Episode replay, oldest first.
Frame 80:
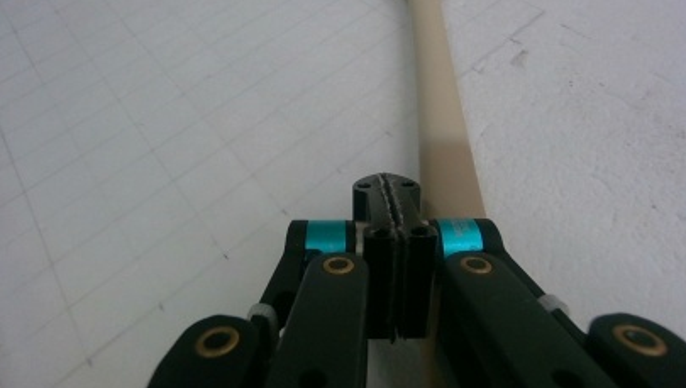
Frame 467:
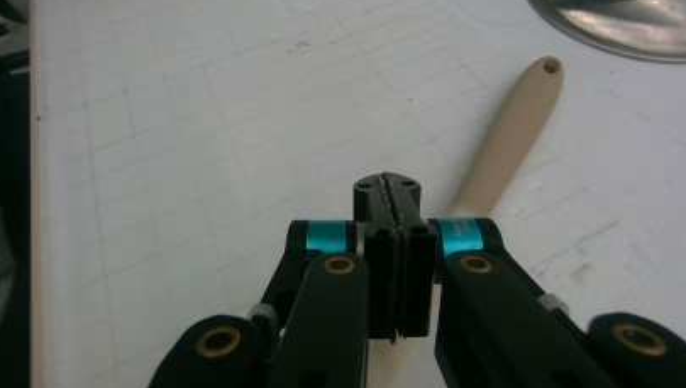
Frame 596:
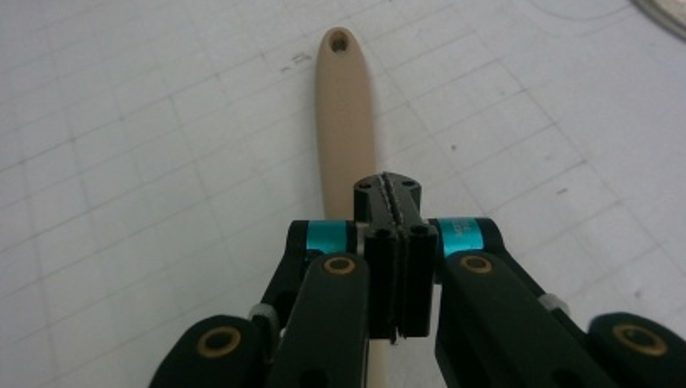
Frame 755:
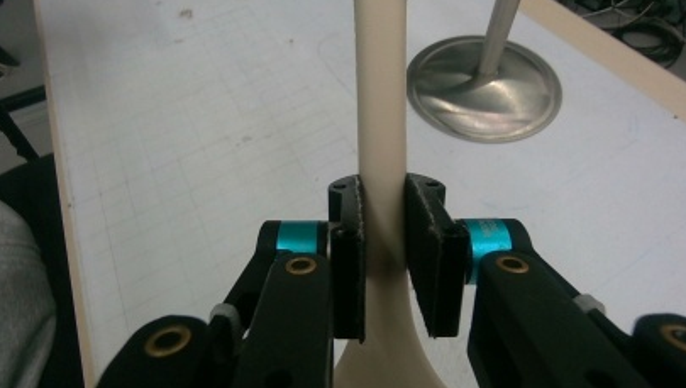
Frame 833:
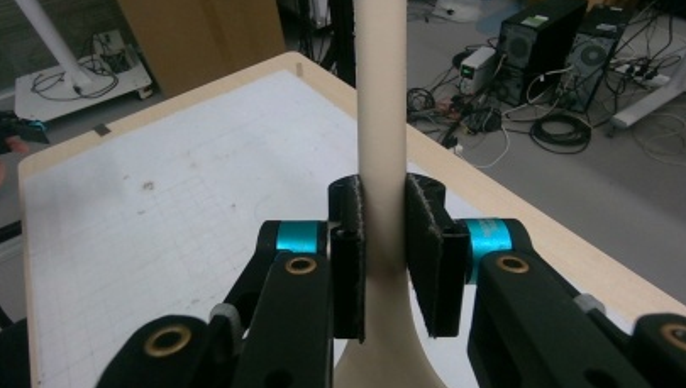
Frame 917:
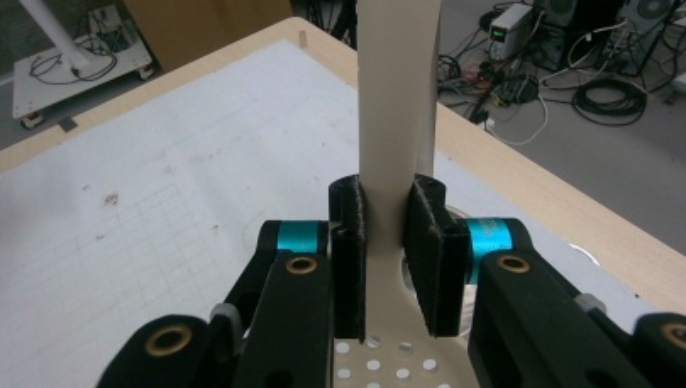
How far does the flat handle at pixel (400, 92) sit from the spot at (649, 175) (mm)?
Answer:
around 1371 millimetres
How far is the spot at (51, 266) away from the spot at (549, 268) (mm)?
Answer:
around 479 millimetres
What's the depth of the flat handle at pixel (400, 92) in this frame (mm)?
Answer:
around 85 millimetres
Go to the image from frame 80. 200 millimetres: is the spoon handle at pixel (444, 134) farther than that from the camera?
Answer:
nope
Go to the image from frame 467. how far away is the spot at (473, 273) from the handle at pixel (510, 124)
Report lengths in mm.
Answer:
around 149 millimetres
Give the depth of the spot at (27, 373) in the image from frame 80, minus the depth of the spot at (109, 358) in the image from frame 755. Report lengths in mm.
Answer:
-143 millimetres
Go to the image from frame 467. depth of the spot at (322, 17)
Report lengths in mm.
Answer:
around 252 millimetres
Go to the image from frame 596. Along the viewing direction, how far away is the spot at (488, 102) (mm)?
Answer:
around 158 millimetres
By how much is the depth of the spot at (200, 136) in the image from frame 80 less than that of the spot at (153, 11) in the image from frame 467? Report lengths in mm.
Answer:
121 millimetres
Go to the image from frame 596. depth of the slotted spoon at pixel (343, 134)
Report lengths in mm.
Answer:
around 150 millimetres
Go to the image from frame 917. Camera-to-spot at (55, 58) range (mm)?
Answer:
around 2050 millimetres
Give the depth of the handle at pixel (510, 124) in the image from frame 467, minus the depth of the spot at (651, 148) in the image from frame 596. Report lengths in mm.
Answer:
46 millimetres
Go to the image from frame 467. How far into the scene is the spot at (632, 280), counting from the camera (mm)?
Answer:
around 148 millimetres
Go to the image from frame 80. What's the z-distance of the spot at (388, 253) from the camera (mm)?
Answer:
around 75 millimetres
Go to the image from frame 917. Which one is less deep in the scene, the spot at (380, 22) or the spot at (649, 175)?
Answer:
the spot at (380, 22)
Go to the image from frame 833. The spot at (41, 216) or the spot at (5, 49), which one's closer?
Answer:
the spot at (41, 216)
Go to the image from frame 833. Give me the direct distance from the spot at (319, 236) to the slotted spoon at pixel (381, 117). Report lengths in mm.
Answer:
around 37 millimetres
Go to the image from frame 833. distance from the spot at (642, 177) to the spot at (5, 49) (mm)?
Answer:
around 3246 millimetres
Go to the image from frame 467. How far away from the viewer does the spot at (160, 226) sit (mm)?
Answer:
around 173 millimetres
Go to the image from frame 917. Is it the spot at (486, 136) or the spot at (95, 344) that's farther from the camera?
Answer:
the spot at (486, 136)
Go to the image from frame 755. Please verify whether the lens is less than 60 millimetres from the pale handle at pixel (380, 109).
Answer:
nope
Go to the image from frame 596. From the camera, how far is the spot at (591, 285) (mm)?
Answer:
around 128 millimetres
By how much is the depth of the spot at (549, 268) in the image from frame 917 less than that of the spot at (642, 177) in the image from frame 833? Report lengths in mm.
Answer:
1249 millimetres
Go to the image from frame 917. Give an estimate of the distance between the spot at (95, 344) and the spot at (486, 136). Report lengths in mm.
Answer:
around 449 millimetres
